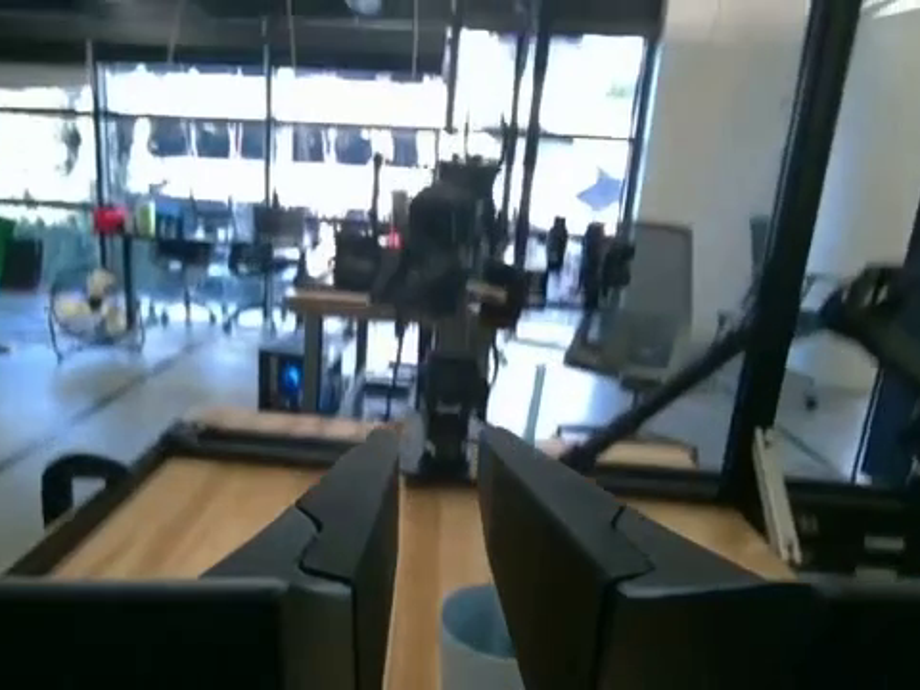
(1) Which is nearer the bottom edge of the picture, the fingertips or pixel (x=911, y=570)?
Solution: pixel (x=911, y=570)
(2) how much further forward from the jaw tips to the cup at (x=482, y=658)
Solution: 0.180 m
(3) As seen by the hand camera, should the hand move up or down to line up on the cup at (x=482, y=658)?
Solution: down
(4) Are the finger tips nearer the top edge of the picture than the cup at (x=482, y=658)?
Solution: yes
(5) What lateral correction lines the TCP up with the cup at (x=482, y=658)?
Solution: 0.045 m right
